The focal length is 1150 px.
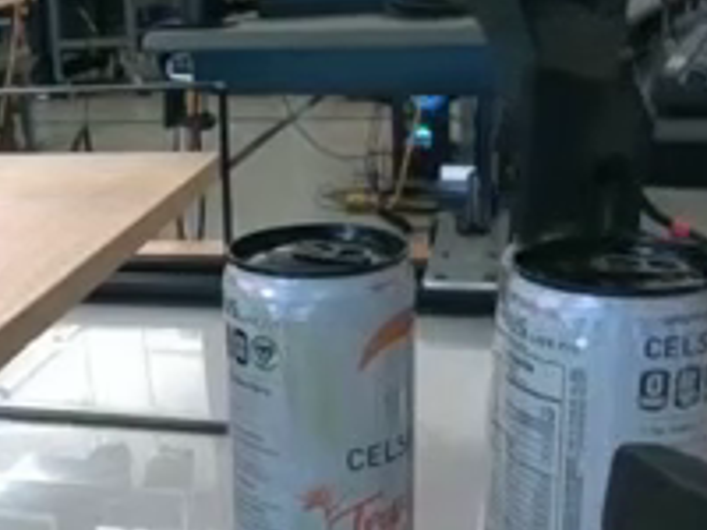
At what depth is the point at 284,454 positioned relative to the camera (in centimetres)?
34.9

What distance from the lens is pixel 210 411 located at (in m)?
0.634

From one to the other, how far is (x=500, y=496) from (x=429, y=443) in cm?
23.8

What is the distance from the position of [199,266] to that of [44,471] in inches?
11.40

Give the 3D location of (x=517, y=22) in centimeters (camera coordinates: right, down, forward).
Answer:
(4.3, -6.7, 33.7)

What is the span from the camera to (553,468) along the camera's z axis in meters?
0.341

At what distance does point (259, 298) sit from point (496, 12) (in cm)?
10.3

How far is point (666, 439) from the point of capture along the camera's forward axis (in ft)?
1.045

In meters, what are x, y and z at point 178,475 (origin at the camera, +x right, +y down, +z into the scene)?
(-0.086, 0.103, 0.559)

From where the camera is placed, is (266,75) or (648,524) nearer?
(648,524)

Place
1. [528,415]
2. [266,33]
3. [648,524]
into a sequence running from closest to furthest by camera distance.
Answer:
1. [648,524]
2. [528,415]
3. [266,33]

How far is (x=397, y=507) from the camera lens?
36.9 cm

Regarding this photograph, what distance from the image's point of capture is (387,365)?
34.8 cm

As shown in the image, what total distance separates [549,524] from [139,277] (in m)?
0.525

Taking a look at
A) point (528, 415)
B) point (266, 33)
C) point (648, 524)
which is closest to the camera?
point (648, 524)

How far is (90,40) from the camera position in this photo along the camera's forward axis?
4.107 meters

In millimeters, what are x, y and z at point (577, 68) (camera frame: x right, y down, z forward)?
(61, -56, 350)

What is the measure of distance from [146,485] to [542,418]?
26.3 centimetres

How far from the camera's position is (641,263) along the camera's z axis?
1.085 ft

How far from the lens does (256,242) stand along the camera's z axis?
1.181ft

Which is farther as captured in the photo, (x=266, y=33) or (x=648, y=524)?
(x=266, y=33)

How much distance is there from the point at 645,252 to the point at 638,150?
0.047 m
